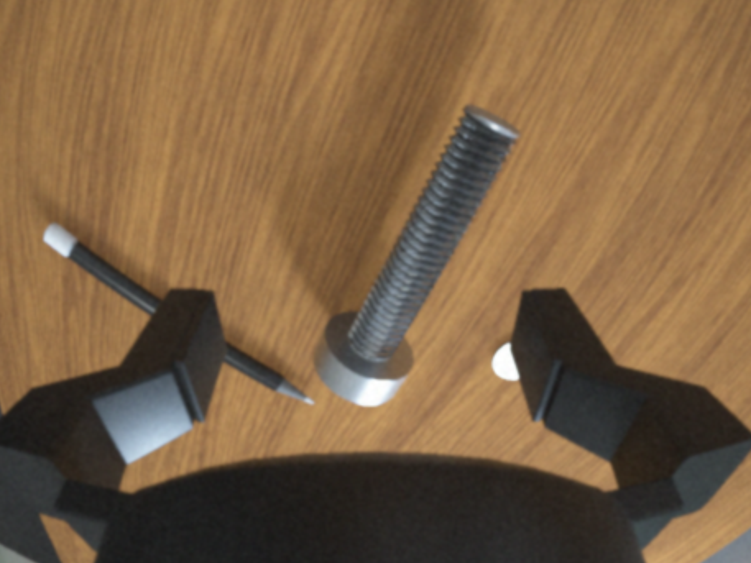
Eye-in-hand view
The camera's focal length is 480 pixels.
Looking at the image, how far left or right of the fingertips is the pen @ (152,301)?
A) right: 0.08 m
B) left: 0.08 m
B)
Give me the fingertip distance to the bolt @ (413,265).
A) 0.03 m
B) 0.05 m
A)
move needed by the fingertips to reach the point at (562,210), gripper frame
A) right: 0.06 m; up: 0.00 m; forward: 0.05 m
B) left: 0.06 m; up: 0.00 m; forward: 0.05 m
A)
